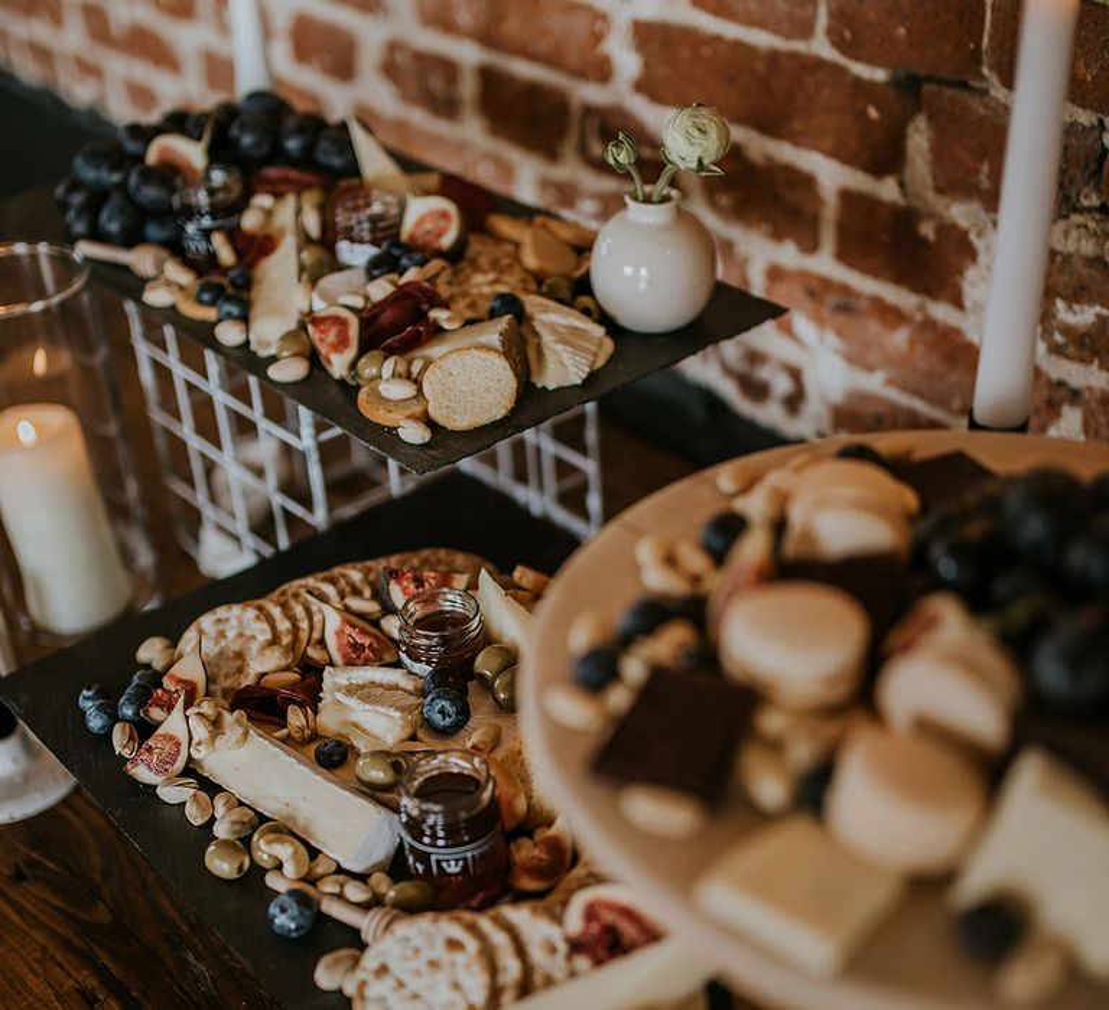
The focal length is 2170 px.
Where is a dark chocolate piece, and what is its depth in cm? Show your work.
Position in the image: (679, 735)
Edge pixels: (599, 772), (748, 701)
Size in the image = sqrt((748 - 599)**2 + (772 - 701)**2) = 165 px
Real size ~ 5.5 cm
Distance from the camera = focal length * real size / size in the image = 2170 * 5.5 / 165 = 72.3 cm
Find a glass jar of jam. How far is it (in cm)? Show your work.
Position in the image: (454, 827)
Edge pixels: (435, 751), (472, 906)
Size in the image = sqrt((472 - 435)**2 + (906 - 751)**2) = 159 px
Real size ~ 6.7 cm
Distance from the camera = focal length * real size / size in the image = 2170 * 6.7 / 159 = 91.4 cm
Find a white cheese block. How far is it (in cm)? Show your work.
Position in the image: (797, 893)
Edge pixels: (705, 872), (887, 914)
Size in the image = sqrt((887 - 705)**2 + (914 - 872)**2) = 187 px
Real size ~ 5.9 cm
Distance from the camera = focal length * real size / size in the image = 2170 * 5.9 / 187 = 68.5 cm
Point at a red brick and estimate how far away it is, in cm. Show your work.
Position in the image: (776, 94)
Edge pixels: (637, 45), (903, 134)
Size in the image = sqrt((903 - 637)**2 + (134 - 45)**2) = 280 px
Real size ~ 15.1 cm
Distance from the camera = focal length * real size / size in the image = 2170 * 15.1 / 280 = 117.0 cm
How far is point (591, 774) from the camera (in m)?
0.73
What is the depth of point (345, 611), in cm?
107.3
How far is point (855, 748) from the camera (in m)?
0.70
